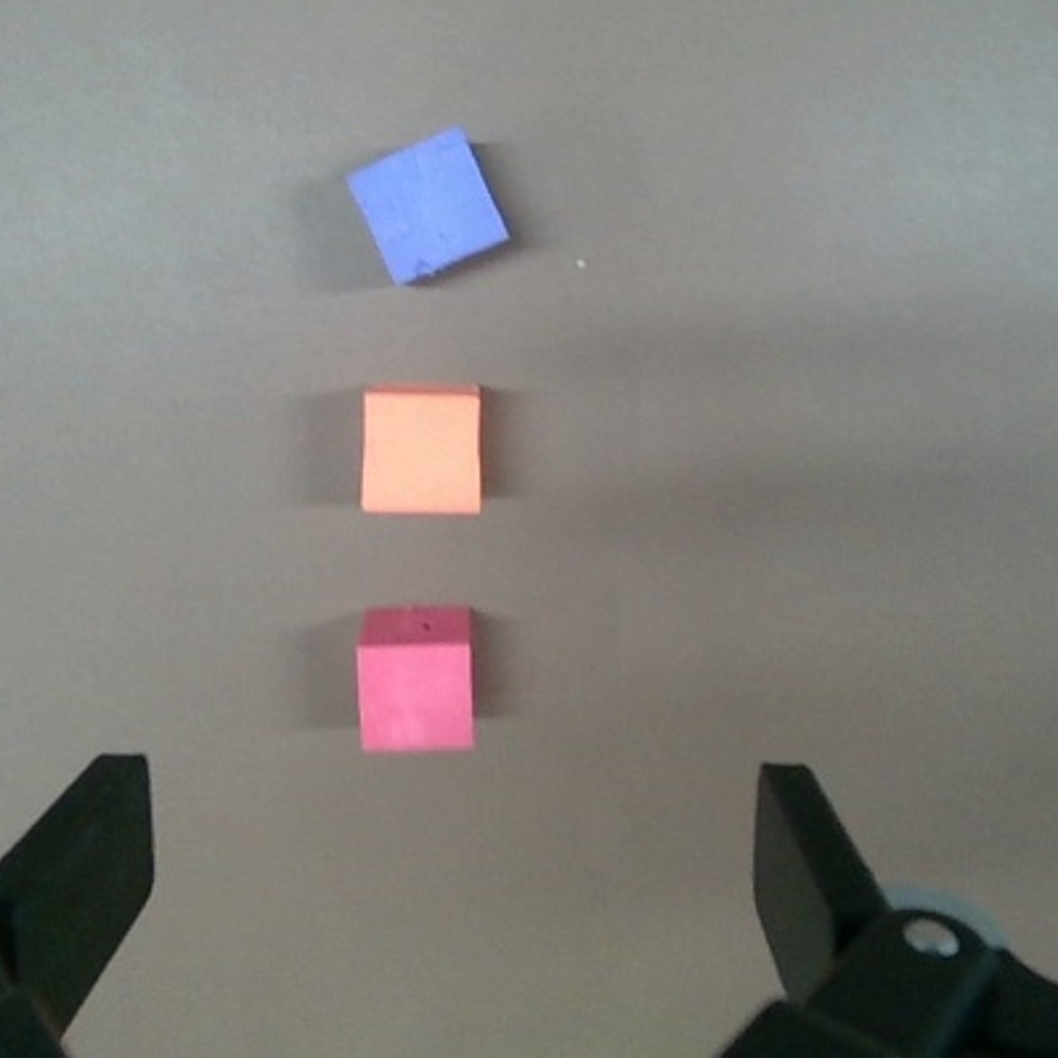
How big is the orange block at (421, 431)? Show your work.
True size ≈ 6.5 cm
Edges: (421, 385), (421, 513)
Apparent size = 513 - 385 = 128 px
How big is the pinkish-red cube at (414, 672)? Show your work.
True size ≈ 7.7 cm
Edges: (413, 607), (417, 748)
Apparent size = sqrt((417 - 413)^2 + (748 - 607)^2) = 141 px
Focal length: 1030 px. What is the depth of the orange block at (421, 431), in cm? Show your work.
Distance from the camera = focal length * true size / apparent size = 1030 * 6.5 / 128 = 52.3 cm
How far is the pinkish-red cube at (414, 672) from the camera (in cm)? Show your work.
Distance from the camera = focal length * true size / apparent size = 1030 * 7.7 / 141 = 56.2 cm
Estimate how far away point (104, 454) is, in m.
0.572
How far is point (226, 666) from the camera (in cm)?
59.8
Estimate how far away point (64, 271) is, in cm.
55.3
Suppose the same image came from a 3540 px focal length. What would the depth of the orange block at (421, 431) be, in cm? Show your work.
Distance from the camera = focal length * true size / apparent size = 3540 * 6.5 / 128 = 179.8 cm
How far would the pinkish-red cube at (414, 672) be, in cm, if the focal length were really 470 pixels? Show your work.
Distance from the camera = focal length * true size / apparent size = 470 * 7.7 / 141 = 25.7 cm
